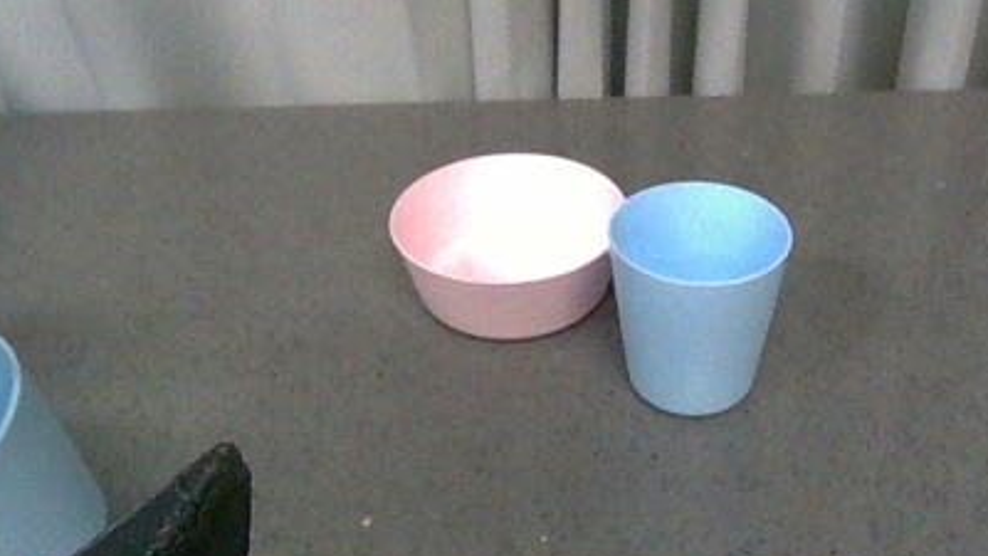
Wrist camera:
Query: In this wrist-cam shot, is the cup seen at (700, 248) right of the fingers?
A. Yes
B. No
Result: A.
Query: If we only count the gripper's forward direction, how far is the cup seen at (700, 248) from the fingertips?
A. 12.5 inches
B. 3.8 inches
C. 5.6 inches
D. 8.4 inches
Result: A.
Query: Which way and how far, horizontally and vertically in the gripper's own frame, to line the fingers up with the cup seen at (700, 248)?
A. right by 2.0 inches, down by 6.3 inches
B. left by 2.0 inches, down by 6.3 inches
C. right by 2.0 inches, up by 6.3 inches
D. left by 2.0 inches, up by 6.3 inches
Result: A.
